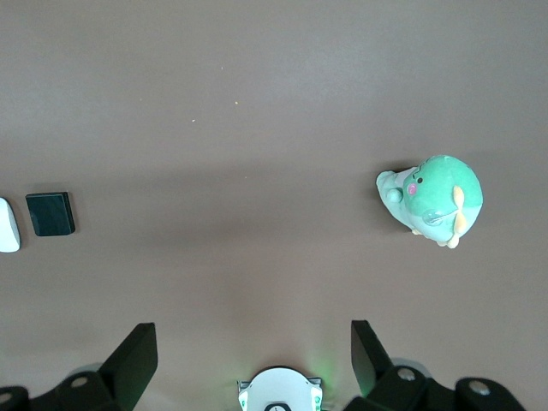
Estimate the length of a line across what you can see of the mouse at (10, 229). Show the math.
Actual span ≈ 9.4 cm
Opposite edges: (10, 206), (10, 252)
Span in pixels = 252 − 206 = 46 px
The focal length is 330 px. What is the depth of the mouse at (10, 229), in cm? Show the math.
Distance = focal length × actual span / span in pixels = 330 × 9.4 / 46 = 67.4 cm
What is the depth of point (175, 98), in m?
0.58
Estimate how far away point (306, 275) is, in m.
0.67
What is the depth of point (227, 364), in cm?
73.1
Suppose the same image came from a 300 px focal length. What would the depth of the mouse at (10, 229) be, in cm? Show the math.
Distance = focal length × actual span / span in pixels = 300 × 9.4 / 46 = 61.3 cm
